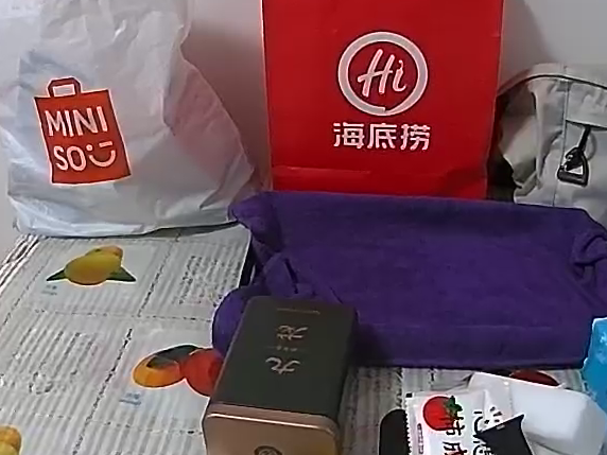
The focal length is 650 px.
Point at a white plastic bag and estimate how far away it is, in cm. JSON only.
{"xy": [101, 87], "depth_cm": 51.2}
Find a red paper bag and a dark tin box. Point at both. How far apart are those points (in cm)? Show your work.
Red paper bag: at (382, 76), depth ≈ 59.2 cm
Dark tin box: at (281, 391), depth ≈ 38.7 cm
Difference in the image plane ≈ 28.4 cm
Depth difference = 59.2 − 38.7 = 20.5 cm
Distance = √(difference in the image plane² + depth difference²) = √(28.4² + 20.5²) = 35.0 cm
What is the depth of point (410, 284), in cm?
58.0
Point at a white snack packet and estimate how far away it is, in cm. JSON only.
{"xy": [451, 439], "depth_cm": 36.3}
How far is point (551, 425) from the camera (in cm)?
35.1
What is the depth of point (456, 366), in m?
0.489
